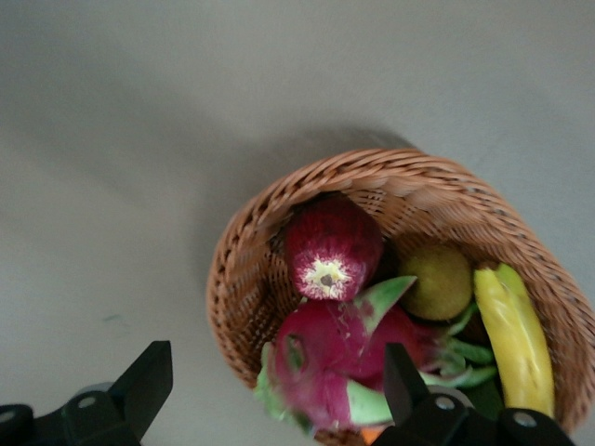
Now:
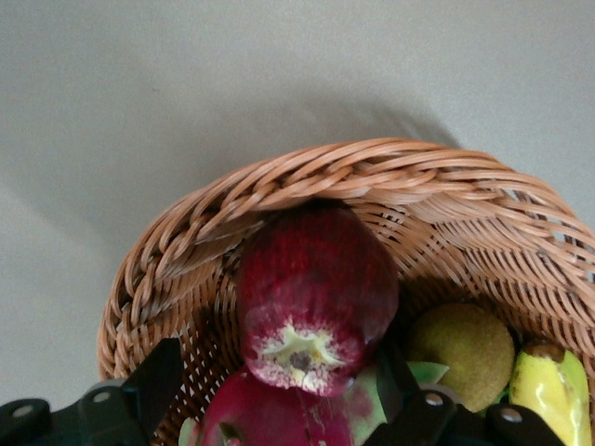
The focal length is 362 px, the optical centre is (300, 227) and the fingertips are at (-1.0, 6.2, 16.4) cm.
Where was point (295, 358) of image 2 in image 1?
[323, 279]
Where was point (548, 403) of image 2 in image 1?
[496, 299]
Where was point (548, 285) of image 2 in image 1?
[478, 222]
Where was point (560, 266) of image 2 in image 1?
[474, 207]
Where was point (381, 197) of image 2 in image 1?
[362, 185]
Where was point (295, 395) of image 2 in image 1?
[327, 311]
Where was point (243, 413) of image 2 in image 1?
[300, 327]
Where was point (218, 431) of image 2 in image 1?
[287, 338]
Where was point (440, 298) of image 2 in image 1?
[418, 246]
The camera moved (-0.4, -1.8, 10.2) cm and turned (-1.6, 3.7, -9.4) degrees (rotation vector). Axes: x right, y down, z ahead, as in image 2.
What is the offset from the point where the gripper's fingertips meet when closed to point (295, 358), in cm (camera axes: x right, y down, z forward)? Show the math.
In image 1: (323, 279)
Lens distortion: small
With the camera's turn undone = (323, 279) rotated by (1.6, -3.7, 9.4) degrees = (292, 270)
Disparity in y = 270 − 358 = -88 px
Pixels from centre = 270 − 227 = 43 px
Depth = (focal length × move down − pixels from centre × move ahead) / disparity = (362 × (-1.8) − 43 × 10.2) / (-88) = (-651.6 − 438.6) / (-88) = -1090.2 / (-88) = 12.4 cm
Right of the camera = (x − centre x) × depth / focal length = (295 − 300) × 12.4 / 362 = -0.2 cm
Down from the camera = (y − centre y) × depth / focal length = (358 − 227) × 12.4 / 362 = 4.5 cm
From the fingertips = (right, down, depth) − fingertips = (-0.2, 4.5, 12.4) − (-1.0, 6.2, 16.4) = (0.8, -1.7, -4.0) cm
Between the fingers? no
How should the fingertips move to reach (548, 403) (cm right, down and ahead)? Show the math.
In image 1: (496, 299)
Lens distortion: small
With the camera's turn undone = (496, 299) rotated by (1.6, -3.7, 9.4) degrees = (453, 315)
Disparity in x = 453 − 548 = -95 px
Pixels from centre = 453 − 300 = 153 px
Depth = (focal length × move right − pixels from centre × move ahead) / disparity = (362 × (-0.4) − 153 × 10.2) / (-95) = (-144.8 − 1560.6) / (-95) = -1705.4 / (-95) = 18.0 cm
Right of the camera ≈ 12.5 cm
Down from the camera ≈ 8.9 cm
From the fingertips = (right, down, depth) − fingertips = (12.5, 8.9, 18.0) − (-1.0, 6.2, 16.4) = (13.5, 2.7, 1.6) cm
Between the fingers? no
